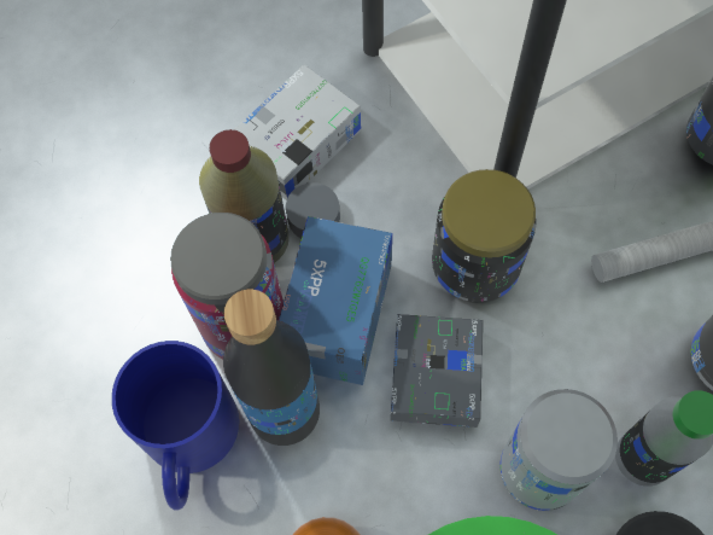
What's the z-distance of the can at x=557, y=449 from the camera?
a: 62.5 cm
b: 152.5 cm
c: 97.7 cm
a: 62.5 cm
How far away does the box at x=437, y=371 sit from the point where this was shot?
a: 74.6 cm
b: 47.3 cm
a: 74.6 cm
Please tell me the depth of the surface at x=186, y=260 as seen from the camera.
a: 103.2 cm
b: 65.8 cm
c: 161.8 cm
b: 65.8 cm
